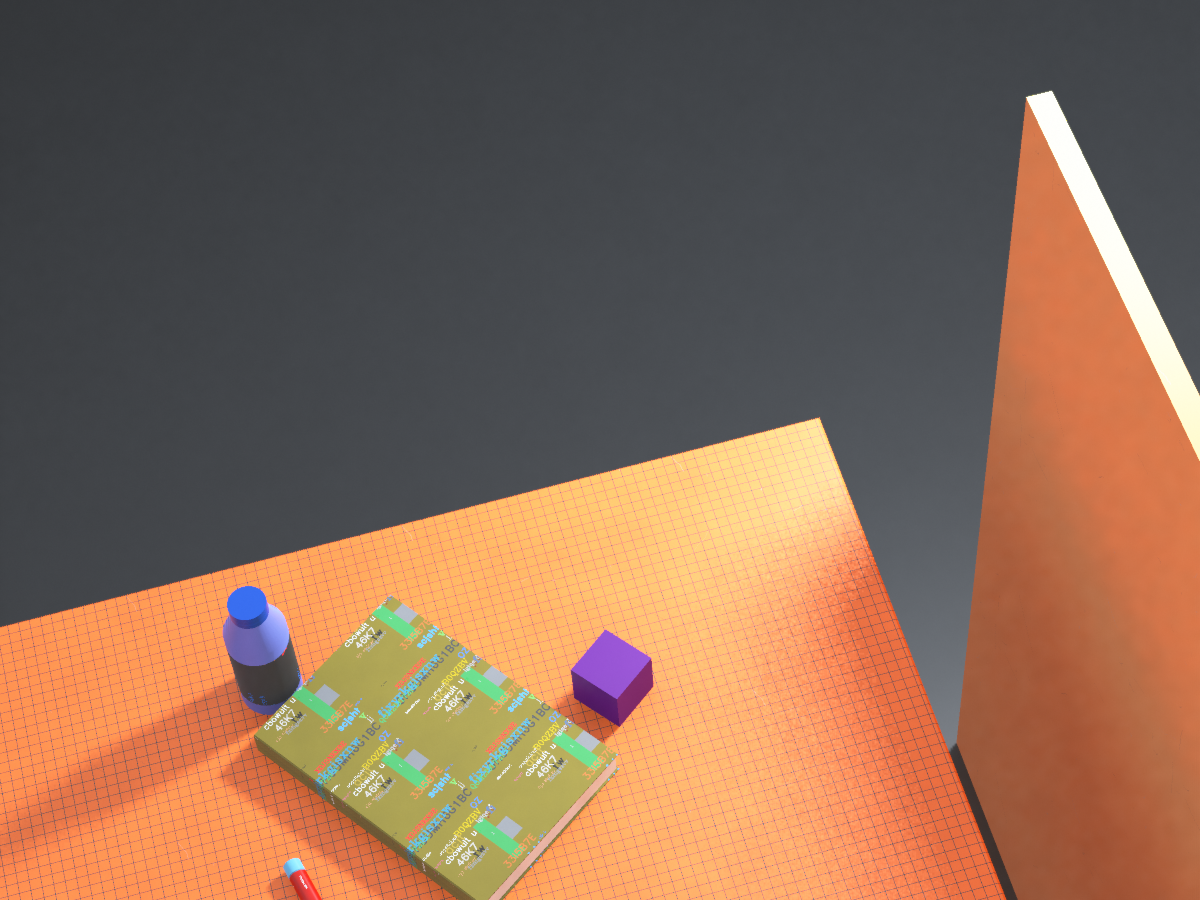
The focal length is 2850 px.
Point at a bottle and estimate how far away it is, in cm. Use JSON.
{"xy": [260, 651], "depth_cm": 216.0}
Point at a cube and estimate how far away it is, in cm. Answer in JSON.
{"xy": [612, 678], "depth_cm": 218.8}
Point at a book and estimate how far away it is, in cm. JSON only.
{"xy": [437, 754], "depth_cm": 218.2}
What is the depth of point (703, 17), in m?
3.532
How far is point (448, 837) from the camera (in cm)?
214.2
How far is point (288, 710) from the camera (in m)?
2.210
